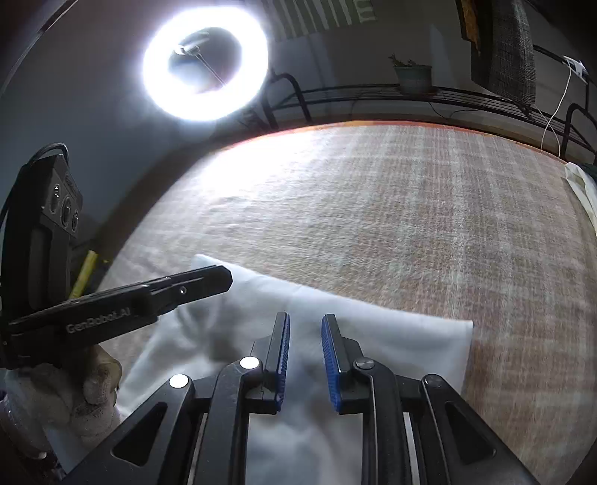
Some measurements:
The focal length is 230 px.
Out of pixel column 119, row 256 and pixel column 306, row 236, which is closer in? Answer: pixel column 306, row 236
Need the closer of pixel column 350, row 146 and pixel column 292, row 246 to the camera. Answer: pixel column 292, row 246
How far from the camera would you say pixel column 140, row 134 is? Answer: about 151.7cm
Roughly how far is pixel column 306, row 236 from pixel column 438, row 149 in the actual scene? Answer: about 20.6cm
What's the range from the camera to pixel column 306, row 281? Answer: about 17.2cm
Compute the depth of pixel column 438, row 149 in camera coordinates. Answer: about 22.4cm
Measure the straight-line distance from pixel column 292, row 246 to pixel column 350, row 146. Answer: about 18.1cm
